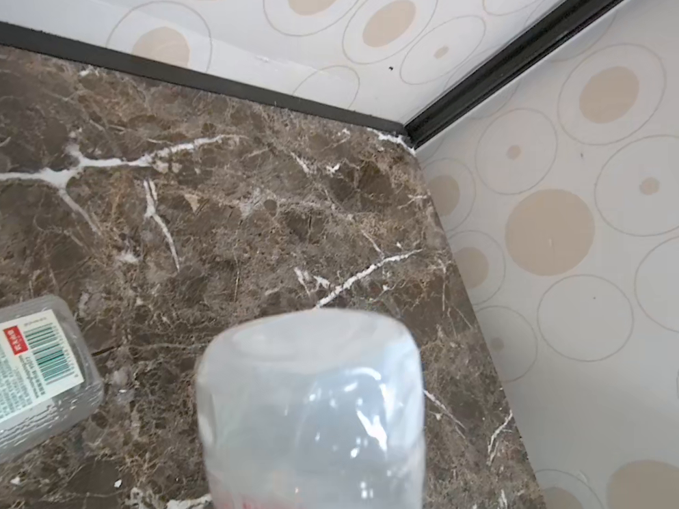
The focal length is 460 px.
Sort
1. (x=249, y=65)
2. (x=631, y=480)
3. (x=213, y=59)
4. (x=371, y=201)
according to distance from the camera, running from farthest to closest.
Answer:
(x=631, y=480) → (x=371, y=201) → (x=249, y=65) → (x=213, y=59)

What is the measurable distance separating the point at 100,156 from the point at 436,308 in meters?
0.41

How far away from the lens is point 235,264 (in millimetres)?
374

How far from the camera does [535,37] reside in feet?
2.12

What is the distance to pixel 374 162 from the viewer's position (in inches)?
23.62

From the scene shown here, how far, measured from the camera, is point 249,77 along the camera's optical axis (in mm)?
503

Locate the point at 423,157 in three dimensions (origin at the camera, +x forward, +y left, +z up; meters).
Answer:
(0.768, -0.124, 0.137)

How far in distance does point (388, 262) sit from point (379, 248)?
1.9 cm

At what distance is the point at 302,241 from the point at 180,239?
0.438 feet

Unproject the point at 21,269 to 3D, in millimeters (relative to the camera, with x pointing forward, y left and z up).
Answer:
(251, 191, -8)

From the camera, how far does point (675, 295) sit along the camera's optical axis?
58.1 centimetres

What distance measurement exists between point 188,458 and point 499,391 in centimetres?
44.5

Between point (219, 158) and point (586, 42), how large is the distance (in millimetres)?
480

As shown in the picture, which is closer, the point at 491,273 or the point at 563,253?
the point at 563,253

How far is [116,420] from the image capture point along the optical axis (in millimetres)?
255

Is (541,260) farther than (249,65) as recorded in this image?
Yes

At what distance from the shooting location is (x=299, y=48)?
50.8 cm

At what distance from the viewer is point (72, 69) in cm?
33.2

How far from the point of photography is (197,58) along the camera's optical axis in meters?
0.45

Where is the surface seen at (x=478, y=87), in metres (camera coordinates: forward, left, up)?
(0.688, -0.180, 0.207)

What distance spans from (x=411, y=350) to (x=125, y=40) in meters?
0.39

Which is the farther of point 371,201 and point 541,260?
point 541,260

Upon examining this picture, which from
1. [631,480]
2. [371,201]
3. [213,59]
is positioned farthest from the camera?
[631,480]
